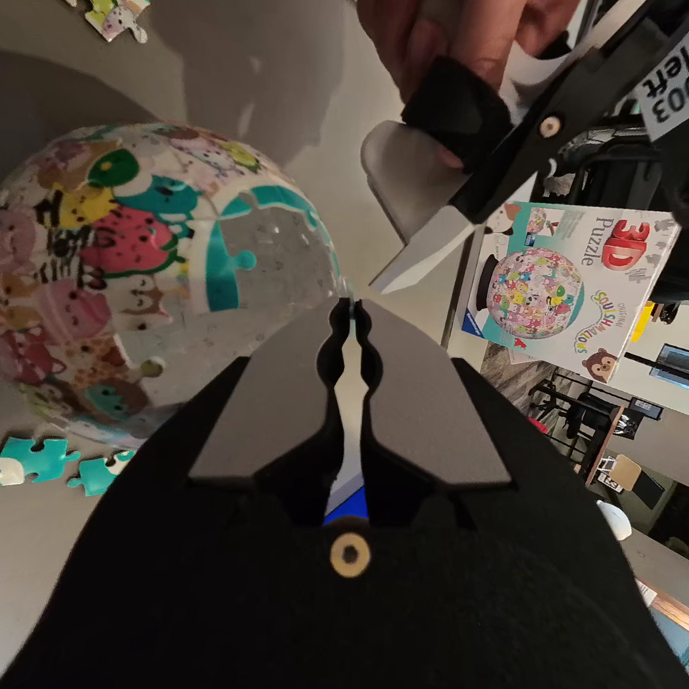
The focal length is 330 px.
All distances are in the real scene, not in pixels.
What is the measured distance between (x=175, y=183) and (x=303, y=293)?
1.86 inches

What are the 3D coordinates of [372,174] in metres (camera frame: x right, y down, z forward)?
(0.012, -0.074, 0.137)

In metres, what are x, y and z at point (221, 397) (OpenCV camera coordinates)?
(-0.030, 0.013, 0.082)

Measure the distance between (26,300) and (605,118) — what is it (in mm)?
2789

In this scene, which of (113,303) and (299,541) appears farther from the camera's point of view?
(113,303)

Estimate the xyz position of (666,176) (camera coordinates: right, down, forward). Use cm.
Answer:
(15.1, -7.9, 14.5)

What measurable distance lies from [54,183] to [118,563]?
9.0 centimetres

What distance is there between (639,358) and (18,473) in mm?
1897

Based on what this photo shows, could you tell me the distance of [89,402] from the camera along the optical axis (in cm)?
9.3

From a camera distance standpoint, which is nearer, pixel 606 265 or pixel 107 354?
pixel 107 354

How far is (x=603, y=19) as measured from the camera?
0.099 m

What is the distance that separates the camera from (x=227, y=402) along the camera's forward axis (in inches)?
3.18

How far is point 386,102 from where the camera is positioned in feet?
0.843

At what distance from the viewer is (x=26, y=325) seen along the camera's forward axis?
0.280 feet

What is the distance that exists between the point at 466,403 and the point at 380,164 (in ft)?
0.351

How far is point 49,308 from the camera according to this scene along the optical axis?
0.083 metres

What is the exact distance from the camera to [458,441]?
2.80 inches

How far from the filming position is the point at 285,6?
18.4cm

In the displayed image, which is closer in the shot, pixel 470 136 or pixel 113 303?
pixel 113 303

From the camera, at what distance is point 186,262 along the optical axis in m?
0.085

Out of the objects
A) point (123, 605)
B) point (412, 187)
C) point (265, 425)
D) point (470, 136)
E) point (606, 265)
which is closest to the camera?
point (123, 605)

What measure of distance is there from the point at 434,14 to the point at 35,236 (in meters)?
0.155

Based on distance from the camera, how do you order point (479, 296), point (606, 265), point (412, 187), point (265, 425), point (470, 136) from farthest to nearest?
point (479, 296) > point (606, 265) > point (412, 187) > point (470, 136) > point (265, 425)
